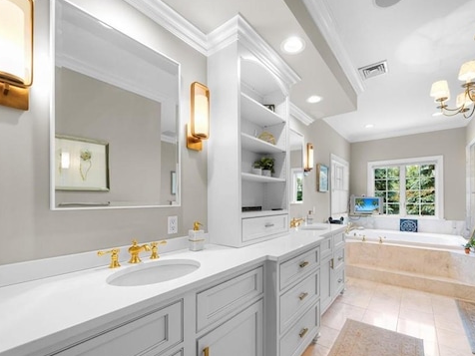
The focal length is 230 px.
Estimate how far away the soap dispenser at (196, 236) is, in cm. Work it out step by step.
Edge pixels: (197, 221), (196, 251)
Physical size ~ 19.6 cm
Apparent size = sqrt((197 - 196)**2 + (251 - 221)**2) = 30 px
Depth = focal length * physical size / apparent size = 230 * 19.6 / 30 = 150.3 cm
